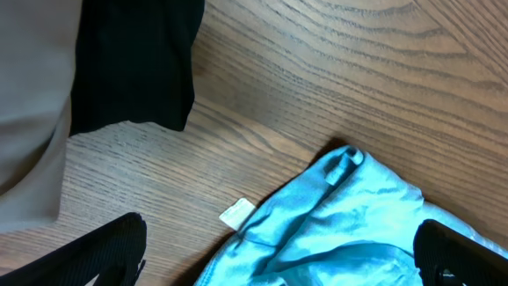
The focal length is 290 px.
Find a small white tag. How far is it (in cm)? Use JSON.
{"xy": [239, 212], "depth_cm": 22.5}
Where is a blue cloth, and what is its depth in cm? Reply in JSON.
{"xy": [327, 236], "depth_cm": 21.6}
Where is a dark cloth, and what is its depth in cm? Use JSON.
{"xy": [141, 16], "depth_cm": 10.3}
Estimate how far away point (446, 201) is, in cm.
27.5
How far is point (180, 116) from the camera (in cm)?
13.7
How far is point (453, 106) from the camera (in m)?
0.231
